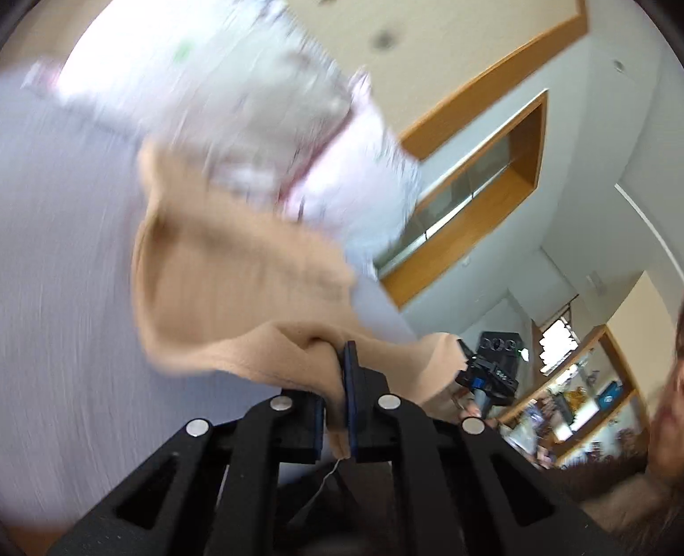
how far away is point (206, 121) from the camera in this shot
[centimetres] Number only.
32.9
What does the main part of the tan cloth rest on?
The grey padded surface
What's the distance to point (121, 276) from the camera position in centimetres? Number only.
15.1
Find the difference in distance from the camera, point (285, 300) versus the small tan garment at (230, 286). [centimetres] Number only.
7.4
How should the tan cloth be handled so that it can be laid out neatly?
Hold it gently by its edges and draw it taut to smooth out the wrinkles before lowering it.
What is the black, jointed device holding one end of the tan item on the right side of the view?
A robotic gripper
